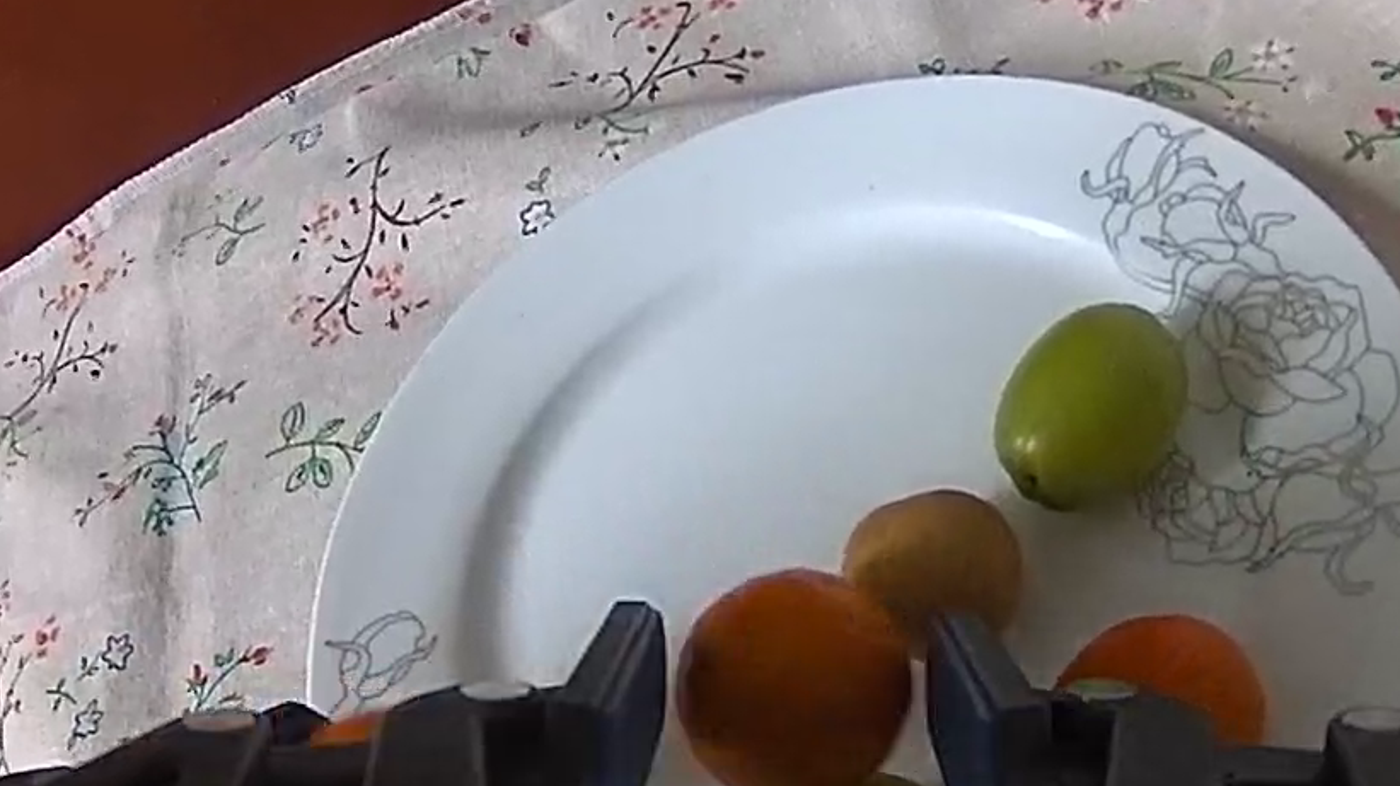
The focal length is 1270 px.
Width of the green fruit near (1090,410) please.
around 3.4cm
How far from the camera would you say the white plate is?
around 24.9cm
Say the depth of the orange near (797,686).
around 13.5cm
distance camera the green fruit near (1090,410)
around 19.0cm
